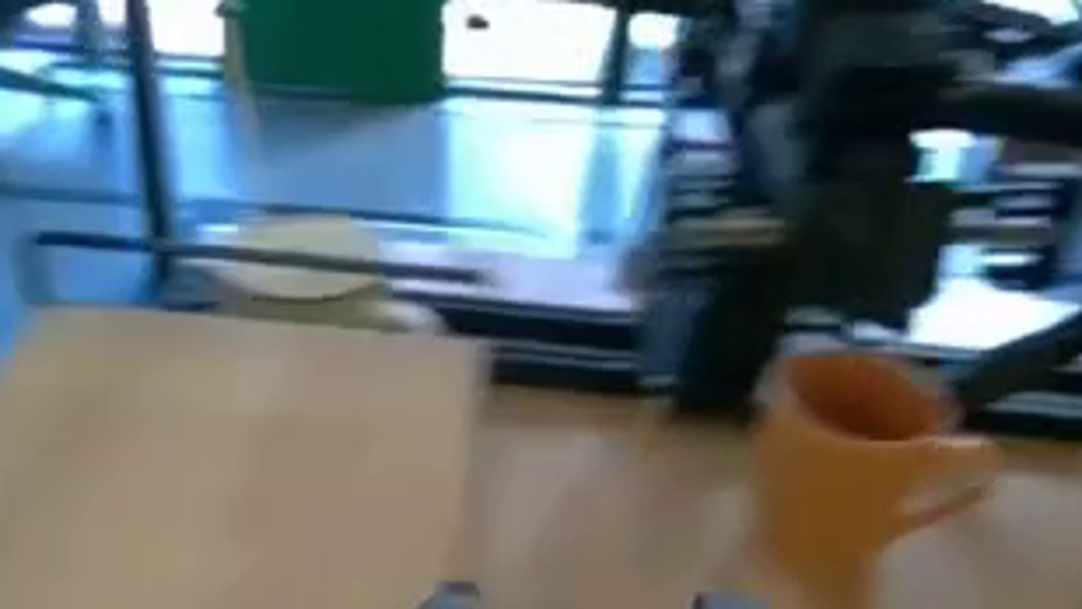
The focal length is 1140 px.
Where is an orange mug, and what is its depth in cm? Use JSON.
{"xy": [870, 467], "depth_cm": 54.8}
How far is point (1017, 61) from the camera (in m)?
1.127
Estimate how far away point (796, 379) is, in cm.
60.2
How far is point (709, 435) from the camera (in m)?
0.706
